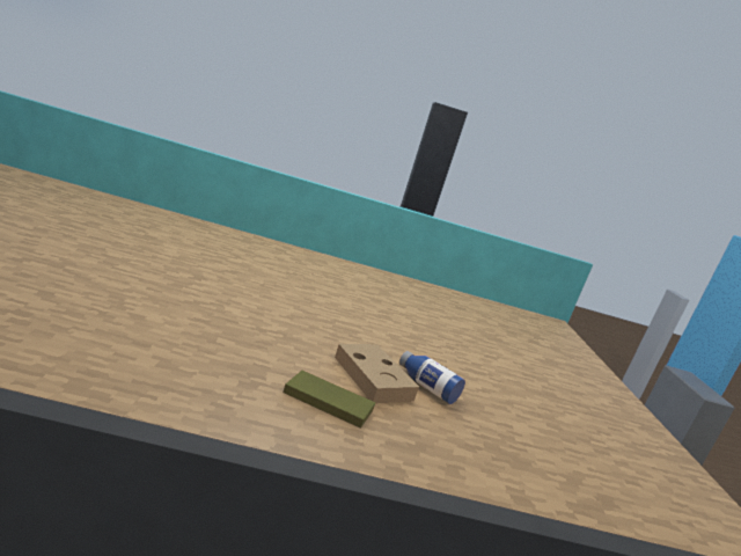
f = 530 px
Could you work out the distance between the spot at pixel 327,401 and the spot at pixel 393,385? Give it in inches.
approx. 5.1 inches
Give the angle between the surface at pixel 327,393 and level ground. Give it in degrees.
approx. 0 degrees
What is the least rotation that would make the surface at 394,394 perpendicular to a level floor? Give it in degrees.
approx. 0 degrees
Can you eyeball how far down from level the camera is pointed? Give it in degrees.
approx. 17 degrees
